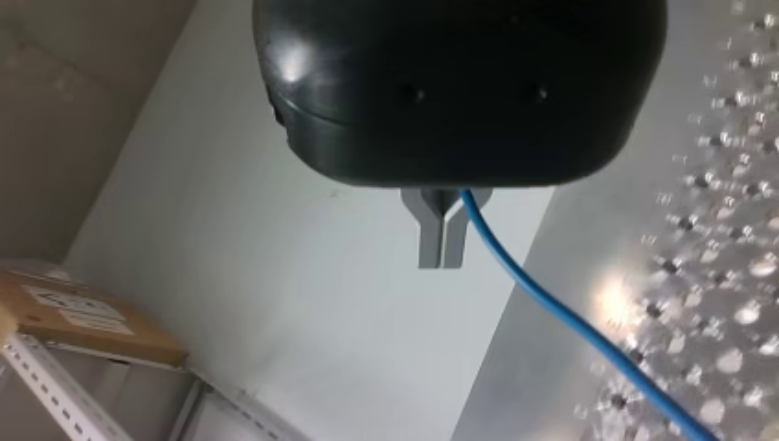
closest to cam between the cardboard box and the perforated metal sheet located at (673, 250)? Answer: the perforated metal sheet
